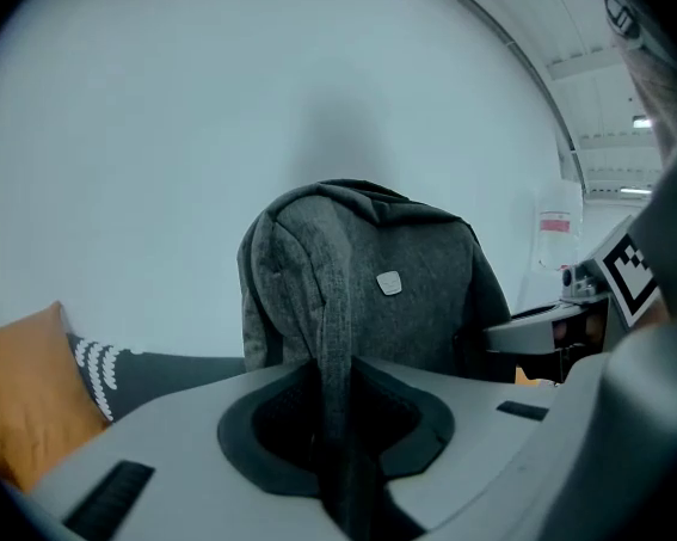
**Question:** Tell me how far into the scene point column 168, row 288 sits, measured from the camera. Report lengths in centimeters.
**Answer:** About 30.5 cm from the camera.

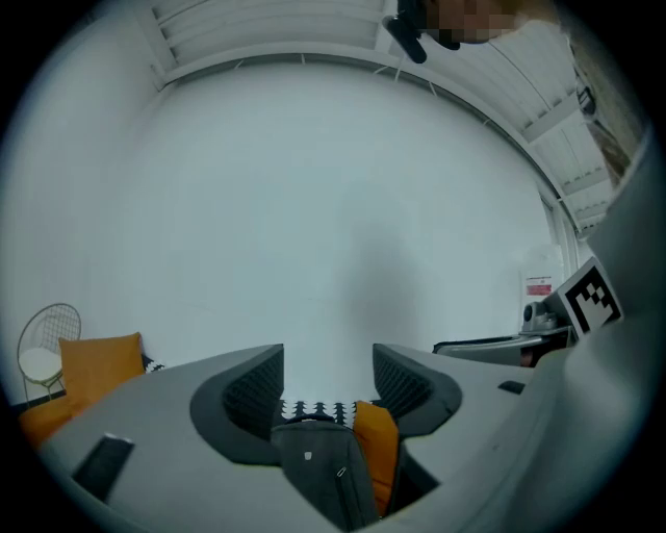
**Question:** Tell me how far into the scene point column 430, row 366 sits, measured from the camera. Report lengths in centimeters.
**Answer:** About 6.3 cm from the camera.

